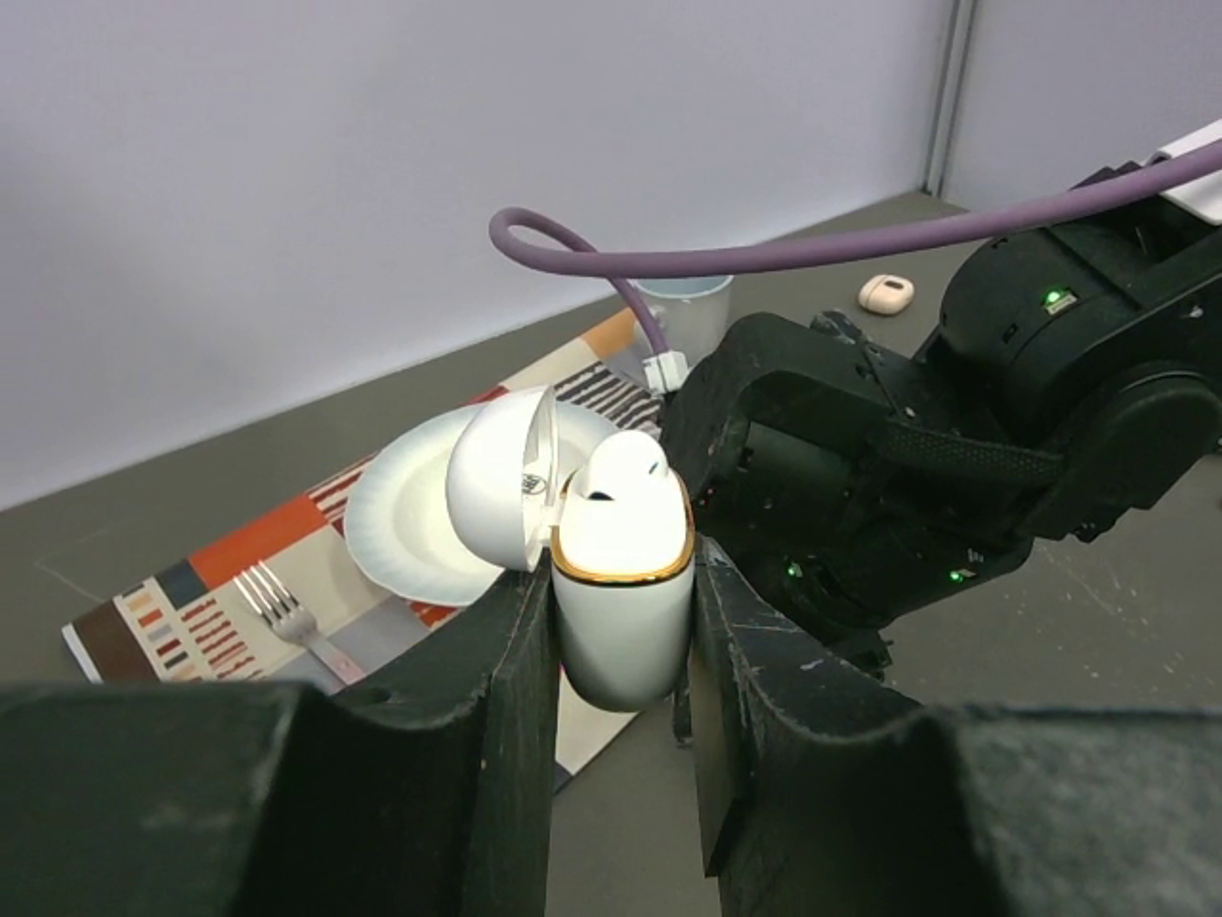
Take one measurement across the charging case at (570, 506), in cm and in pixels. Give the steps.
True span ≈ 5.2 cm
Opposite edges: (490, 401), (686, 657)
Span in pixels = sqrt((686 - 490)^2 + (657 - 401)^2) = 322 px
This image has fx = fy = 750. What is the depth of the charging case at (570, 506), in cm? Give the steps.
Depth = focal length * true span / span in pixels = 750 * 5.2 / 322 = 12.1 cm
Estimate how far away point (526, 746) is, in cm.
8.9
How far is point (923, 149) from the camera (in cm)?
98.0
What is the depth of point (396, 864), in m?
0.053
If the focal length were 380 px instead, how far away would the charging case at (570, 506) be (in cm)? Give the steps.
Depth = focal length * true span / span in pixels = 380 * 5.2 / 322 = 6.1 cm
